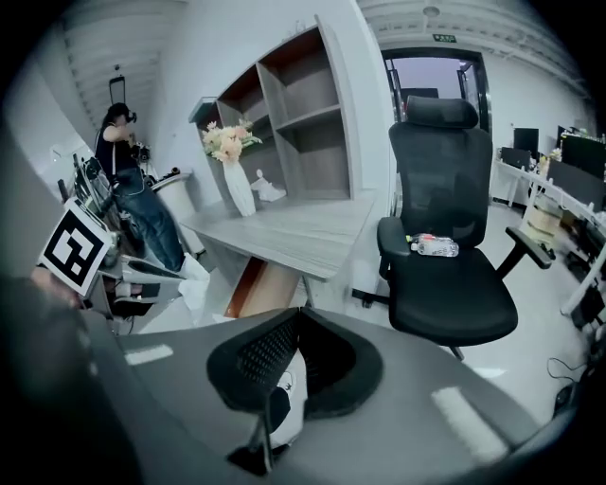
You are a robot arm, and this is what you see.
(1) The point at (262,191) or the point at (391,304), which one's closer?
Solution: The point at (391,304) and the point at (262,191) differ in depth, and the closer of them is the point at (391,304).
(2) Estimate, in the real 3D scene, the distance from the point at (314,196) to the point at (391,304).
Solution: Taking depth into account, the point at (314,196) and the point at (391,304) are 458 millimetres apart.
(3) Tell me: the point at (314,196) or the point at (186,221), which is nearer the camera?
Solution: Of the point at (186,221) and the point at (314,196), the one nearer the lens is the point at (314,196).
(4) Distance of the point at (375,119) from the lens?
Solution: The range from the camera to the point at (375,119) is 352 millimetres.
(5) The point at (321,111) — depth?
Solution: The range from the camera to the point at (321,111) is 323 millimetres.
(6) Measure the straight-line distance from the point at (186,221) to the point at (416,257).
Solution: The straight-line distance between the point at (186,221) and the point at (416,257) is 1213 millimetres.
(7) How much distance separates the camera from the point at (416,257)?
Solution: By my estimate, the point at (416,257) is 511 millimetres from the camera.
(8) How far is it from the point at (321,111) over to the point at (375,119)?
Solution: The estimated distance from the point at (375,119) to the point at (321,111) is 184 millimetres.
